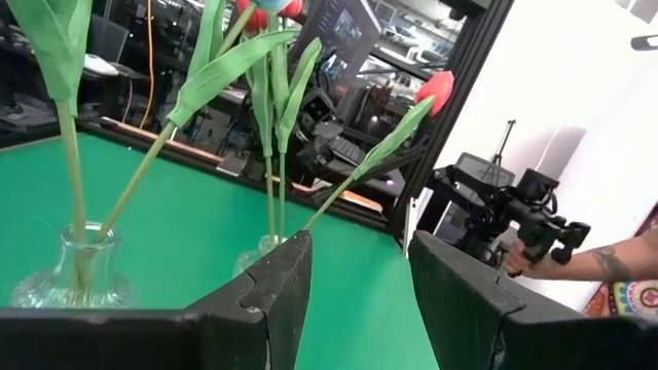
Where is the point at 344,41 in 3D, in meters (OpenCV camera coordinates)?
(0.048, -0.543, 1.227)

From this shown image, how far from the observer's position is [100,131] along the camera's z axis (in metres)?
0.685

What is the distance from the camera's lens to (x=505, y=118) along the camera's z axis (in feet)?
11.551

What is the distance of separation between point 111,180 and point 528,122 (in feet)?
12.337

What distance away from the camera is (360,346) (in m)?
0.396

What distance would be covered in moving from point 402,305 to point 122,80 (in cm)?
206.6

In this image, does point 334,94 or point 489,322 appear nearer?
point 489,322

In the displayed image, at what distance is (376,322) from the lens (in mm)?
459

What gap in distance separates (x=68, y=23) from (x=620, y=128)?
3.508m

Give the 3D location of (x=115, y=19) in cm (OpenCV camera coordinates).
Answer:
(-191.5, -149.8, 291.4)

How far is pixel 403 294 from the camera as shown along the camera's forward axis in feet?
1.854

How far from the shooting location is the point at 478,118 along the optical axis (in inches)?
142.59

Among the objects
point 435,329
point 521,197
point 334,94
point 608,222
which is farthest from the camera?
point 608,222

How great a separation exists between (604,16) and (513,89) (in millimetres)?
894

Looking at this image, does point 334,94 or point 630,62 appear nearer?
point 334,94

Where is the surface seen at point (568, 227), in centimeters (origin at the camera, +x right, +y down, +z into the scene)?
(46.3, 7.7, 64.7)

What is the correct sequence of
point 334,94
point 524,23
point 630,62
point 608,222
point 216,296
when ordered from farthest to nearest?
point 524,23 → point 630,62 → point 608,222 → point 334,94 → point 216,296

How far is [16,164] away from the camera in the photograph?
1.512ft

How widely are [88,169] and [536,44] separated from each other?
3.941 meters

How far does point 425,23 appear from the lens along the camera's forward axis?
3.613 metres

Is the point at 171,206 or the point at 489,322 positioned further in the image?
the point at 171,206

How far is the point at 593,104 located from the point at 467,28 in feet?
10.146

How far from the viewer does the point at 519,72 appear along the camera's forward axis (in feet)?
11.137
